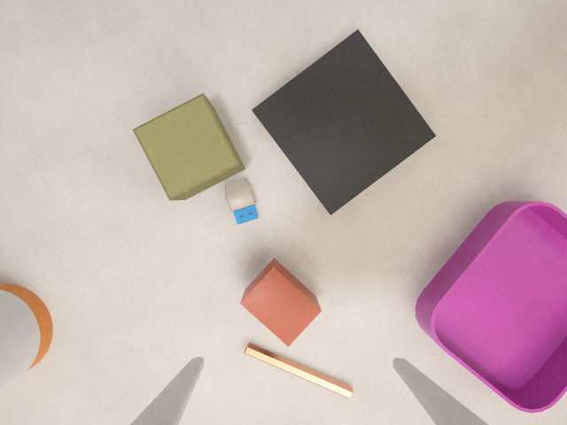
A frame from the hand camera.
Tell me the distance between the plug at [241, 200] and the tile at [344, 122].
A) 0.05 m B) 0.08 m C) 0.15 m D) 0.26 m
B)
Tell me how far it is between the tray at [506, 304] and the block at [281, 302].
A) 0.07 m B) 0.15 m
B)
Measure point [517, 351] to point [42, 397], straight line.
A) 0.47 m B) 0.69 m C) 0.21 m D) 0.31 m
D)
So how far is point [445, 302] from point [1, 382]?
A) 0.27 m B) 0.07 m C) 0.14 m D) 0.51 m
A)
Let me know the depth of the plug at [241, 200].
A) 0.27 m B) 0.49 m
A)
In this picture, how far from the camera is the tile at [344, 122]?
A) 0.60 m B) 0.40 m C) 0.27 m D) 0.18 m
C)
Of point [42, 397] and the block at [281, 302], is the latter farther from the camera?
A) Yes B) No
B)
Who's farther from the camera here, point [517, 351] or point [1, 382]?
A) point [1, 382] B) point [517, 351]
B)
